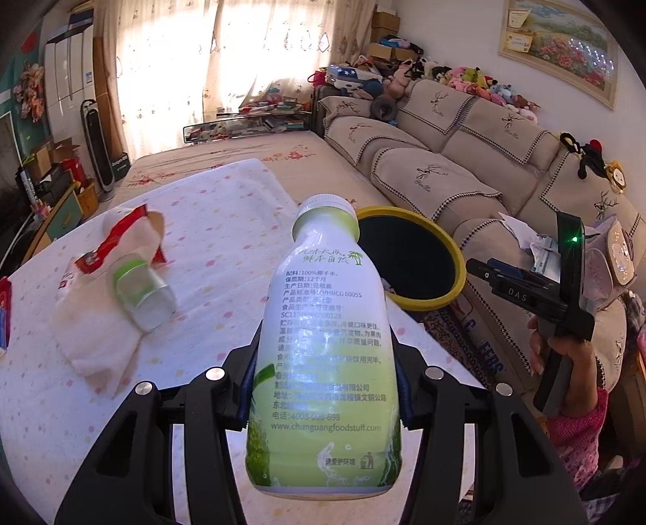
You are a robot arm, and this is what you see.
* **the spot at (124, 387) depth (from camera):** 16 centimeters
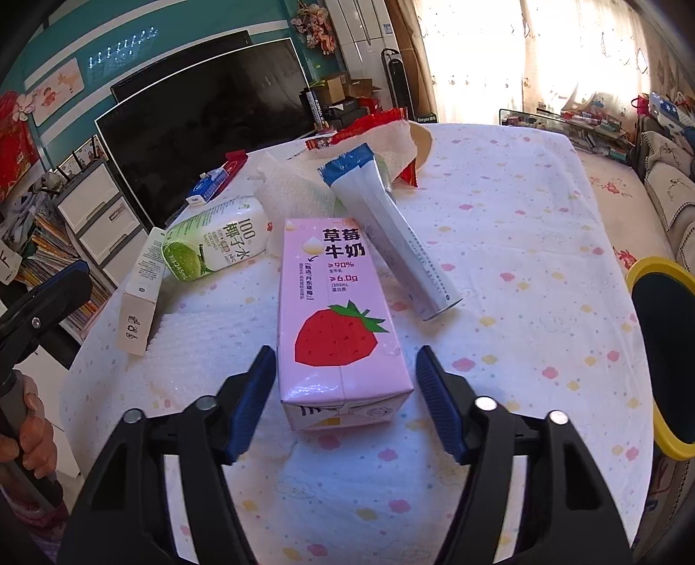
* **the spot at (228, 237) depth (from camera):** 21 centimeters
